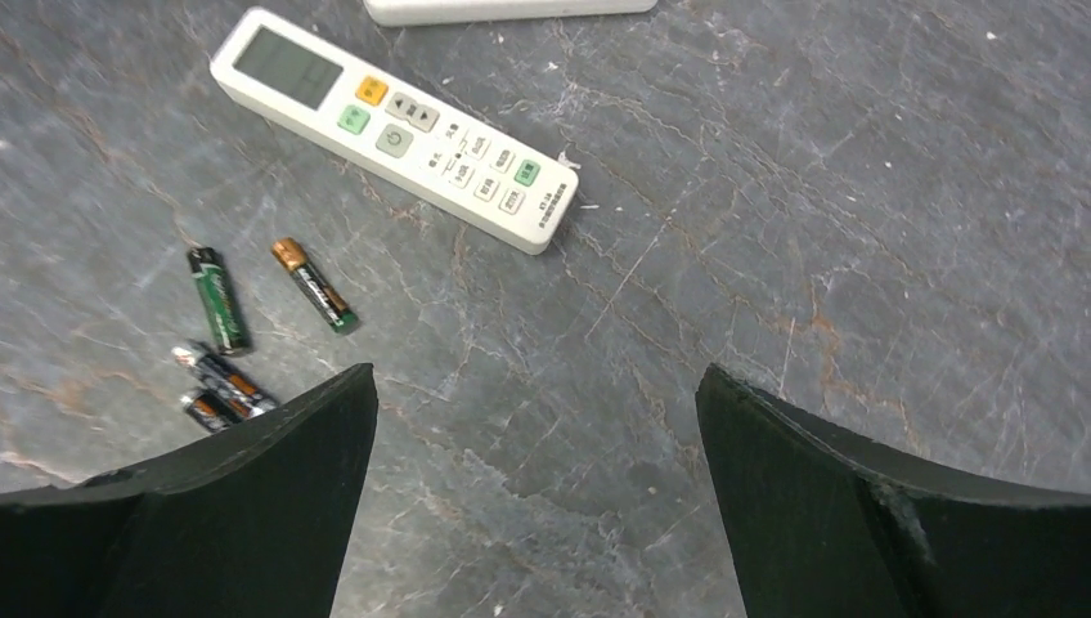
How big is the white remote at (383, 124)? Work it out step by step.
Real size ≈ 14.9 cm
Edge pixels: (224, 42), (561, 217)
Apparent size = √((561 − 224)² + (217 − 42)²) = 380 px
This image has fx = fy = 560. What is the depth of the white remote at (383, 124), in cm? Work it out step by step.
Distance = focal length × real size / apparent size = 560 × 14.9 / 380 = 22.0 cm
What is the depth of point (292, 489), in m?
0.099
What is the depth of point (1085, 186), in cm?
27.3
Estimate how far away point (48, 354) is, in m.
0.209
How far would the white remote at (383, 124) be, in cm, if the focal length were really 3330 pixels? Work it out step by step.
Distance = focal length × real size / apparent size = 3330 × 14.9 / 380 = 130.6 cm
